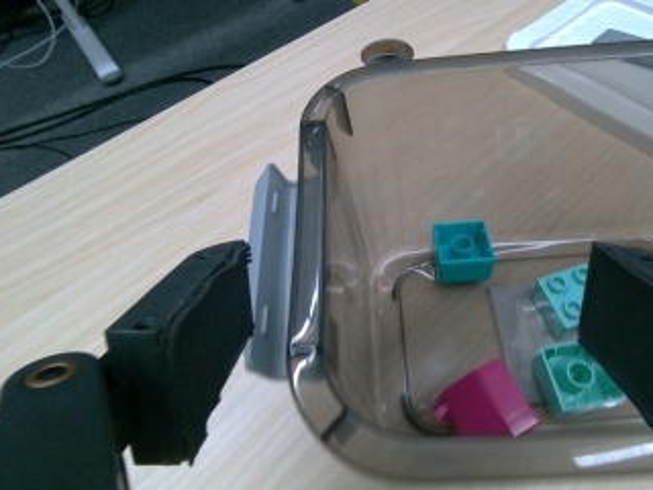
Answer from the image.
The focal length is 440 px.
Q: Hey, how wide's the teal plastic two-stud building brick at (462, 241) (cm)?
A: Around 3.4 cm, I'd say.
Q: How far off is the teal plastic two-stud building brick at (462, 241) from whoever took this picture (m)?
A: Roughly 0.268 m.
